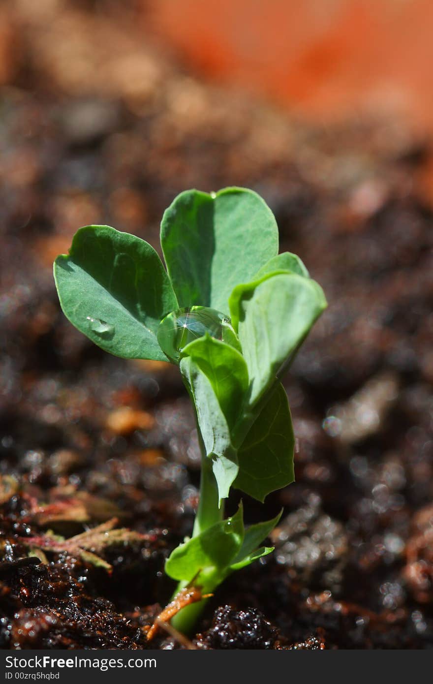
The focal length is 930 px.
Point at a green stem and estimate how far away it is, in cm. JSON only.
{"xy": [200, 526], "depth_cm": 10.1}
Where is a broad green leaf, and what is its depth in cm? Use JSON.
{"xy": [211, 426], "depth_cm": 9.1}
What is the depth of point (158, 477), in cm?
13.4
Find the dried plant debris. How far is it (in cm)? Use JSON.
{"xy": [87, 542], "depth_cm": 11.0}
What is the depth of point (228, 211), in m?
0.101
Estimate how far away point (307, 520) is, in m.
0.129
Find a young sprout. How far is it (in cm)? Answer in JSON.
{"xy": [211, 352], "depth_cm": 8.9}
